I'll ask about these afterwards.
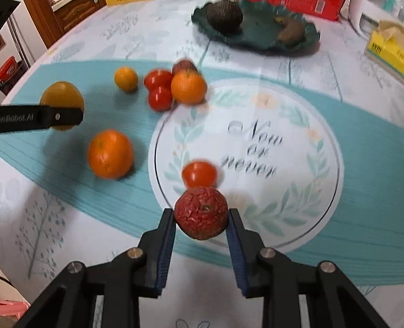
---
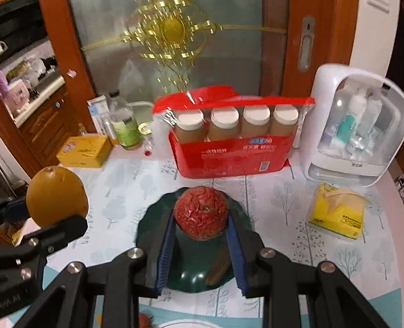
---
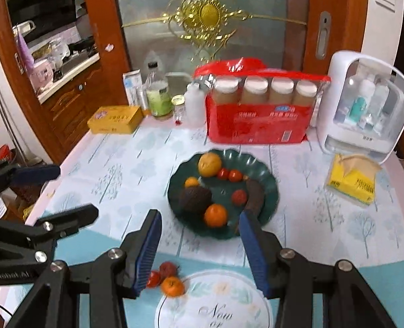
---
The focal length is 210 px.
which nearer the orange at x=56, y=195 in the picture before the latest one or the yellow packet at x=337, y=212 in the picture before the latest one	orange
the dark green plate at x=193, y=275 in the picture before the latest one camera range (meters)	0.350
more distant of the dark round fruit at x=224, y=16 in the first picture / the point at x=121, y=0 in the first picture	point at x=121, y=0 in the first picture
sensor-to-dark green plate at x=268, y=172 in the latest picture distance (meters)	0.456
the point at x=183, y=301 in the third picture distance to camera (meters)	0.299
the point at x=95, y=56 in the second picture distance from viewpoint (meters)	0.500
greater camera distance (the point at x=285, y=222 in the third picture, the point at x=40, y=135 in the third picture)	point at x=40, y=135 in the third picture
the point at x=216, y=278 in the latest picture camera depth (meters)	0.327
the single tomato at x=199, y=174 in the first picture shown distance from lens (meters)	0.160
